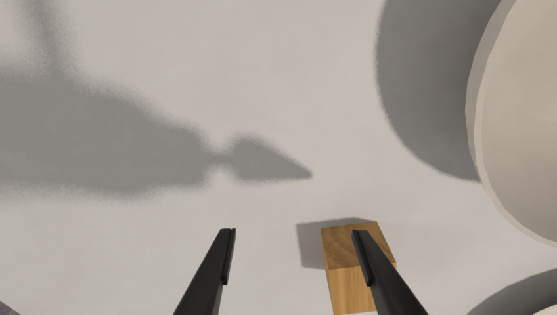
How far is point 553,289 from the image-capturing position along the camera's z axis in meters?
0.259

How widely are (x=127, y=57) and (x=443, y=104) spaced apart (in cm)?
19.0

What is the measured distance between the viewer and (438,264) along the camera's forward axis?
247mm

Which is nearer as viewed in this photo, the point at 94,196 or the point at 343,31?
the point at 343,31

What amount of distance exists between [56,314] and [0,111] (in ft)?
0.595

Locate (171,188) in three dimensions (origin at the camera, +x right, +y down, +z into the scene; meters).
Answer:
(-0.074, 0.022, 0.217)

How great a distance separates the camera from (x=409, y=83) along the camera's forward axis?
18.7cm

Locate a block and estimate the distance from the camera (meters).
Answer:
(348, 268), 0.194 meters

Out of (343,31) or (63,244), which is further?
(63,244)

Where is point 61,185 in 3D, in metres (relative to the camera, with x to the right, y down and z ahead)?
(-0.149, 0.019, 0.215)

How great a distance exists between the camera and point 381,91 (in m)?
0.189

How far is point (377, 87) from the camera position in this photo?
0.188 metres

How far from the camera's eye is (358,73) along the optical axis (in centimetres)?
18.4

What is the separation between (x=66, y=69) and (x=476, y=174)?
268 mm

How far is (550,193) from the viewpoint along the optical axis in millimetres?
184

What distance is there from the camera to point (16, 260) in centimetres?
24.3

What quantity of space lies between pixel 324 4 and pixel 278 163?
0.323 ft

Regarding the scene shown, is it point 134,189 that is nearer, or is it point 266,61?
point 266,61
